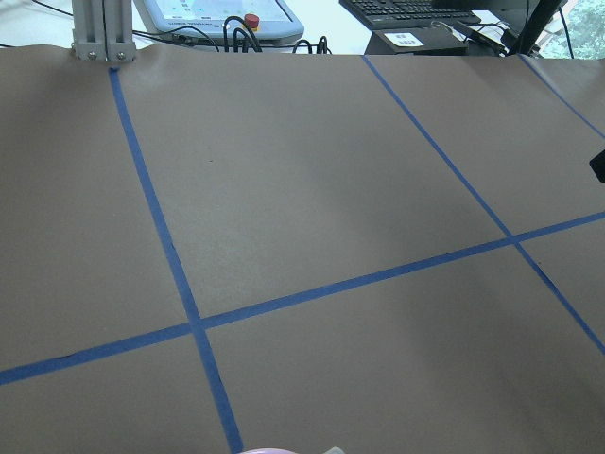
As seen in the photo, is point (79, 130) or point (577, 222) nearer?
point (79, 130)

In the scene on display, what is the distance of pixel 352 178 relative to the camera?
53.1 cm

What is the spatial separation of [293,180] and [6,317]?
0.301m

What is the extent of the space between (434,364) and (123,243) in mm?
300

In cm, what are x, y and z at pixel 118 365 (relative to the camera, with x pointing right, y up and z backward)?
(-13.6, -10.1, -32.5)

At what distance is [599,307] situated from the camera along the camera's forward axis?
505mm

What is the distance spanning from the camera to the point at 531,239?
549mm

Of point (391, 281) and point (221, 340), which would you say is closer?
point (221, 340)

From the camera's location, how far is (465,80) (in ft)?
2.561

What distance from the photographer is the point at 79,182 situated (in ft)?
1.379

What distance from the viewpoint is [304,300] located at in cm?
40.5

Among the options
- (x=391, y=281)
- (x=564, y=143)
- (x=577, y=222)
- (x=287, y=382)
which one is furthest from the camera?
(x=564, y=143)

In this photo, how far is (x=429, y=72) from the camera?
76.5cm

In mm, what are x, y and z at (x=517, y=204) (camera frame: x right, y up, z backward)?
(289, 32, -589)

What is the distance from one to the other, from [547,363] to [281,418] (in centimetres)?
27.9

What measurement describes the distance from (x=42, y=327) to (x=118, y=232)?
10.3cm

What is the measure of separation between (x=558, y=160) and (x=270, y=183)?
1.607 ft

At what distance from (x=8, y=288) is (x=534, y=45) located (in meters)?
1.154

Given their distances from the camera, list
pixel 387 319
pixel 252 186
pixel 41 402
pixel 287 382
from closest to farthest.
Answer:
pixel 41 402
pixel 287 382
pixel 387 319
pixel 252 186

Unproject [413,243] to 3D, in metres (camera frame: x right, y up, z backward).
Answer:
(0.124, -0.016, -0.490)

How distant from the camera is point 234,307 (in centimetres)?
38.1

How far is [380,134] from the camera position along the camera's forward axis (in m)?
0.605
